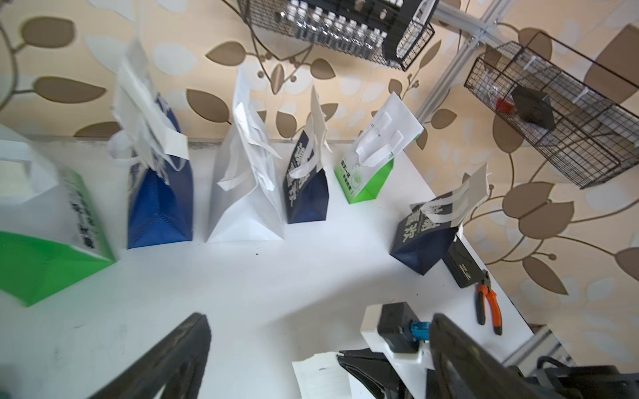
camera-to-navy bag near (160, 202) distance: 353 millimetres
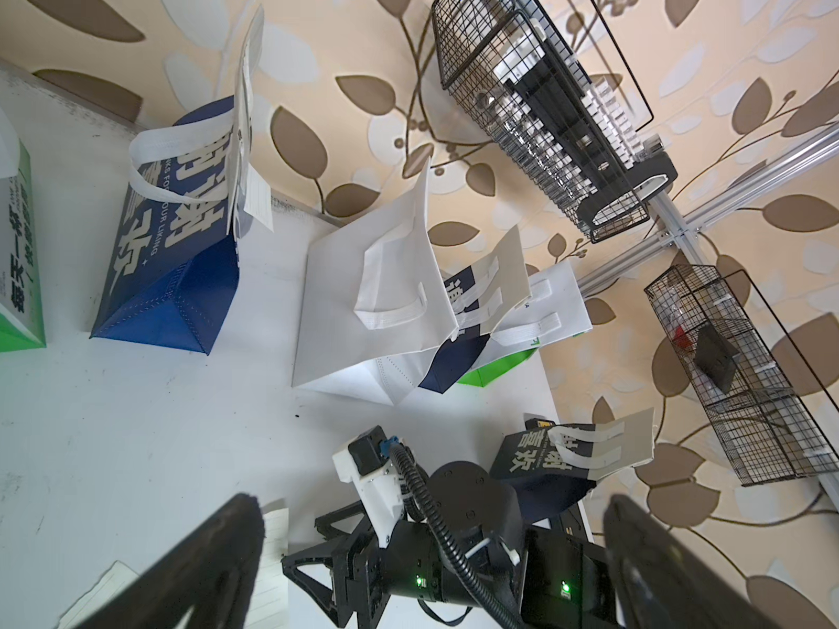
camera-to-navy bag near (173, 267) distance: 286 millimetres
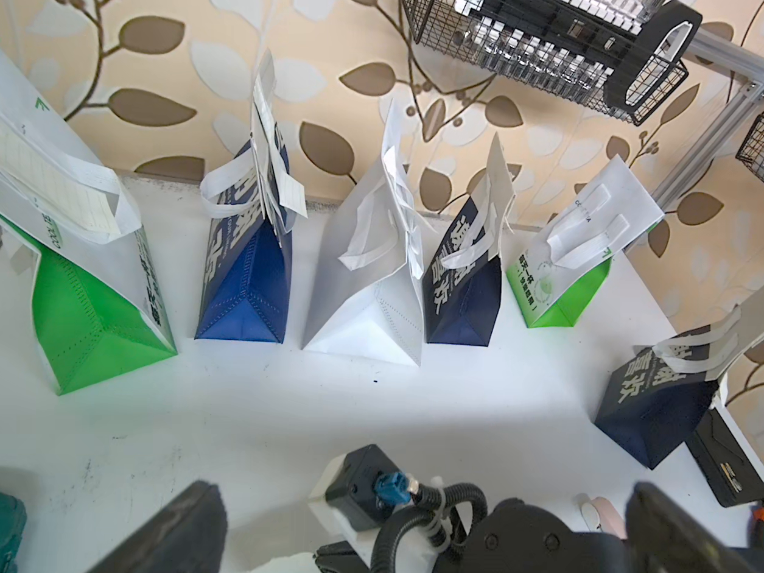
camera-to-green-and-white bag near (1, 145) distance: 310 millimetres
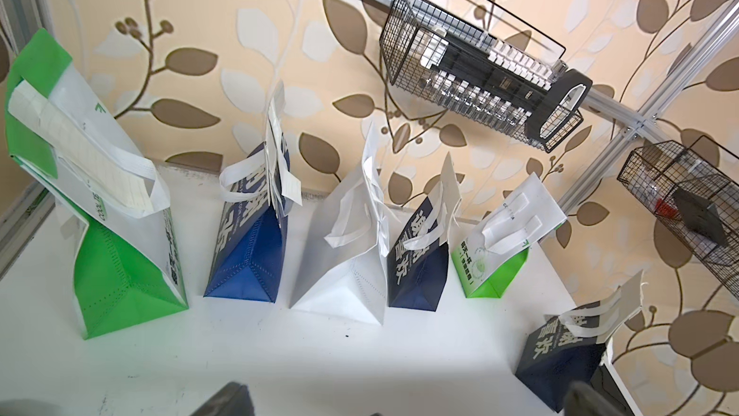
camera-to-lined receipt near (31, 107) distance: 280 millimetres
